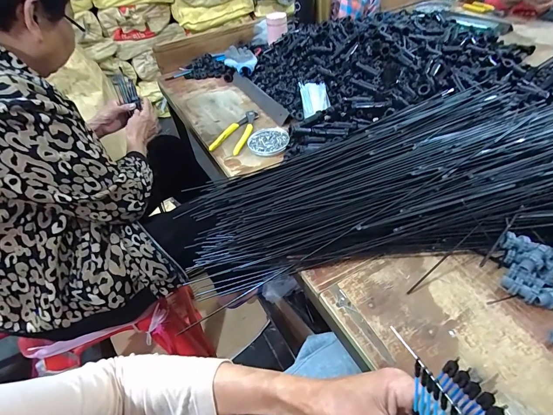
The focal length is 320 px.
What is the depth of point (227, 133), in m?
0.732
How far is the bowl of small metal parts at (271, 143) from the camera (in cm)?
70.5
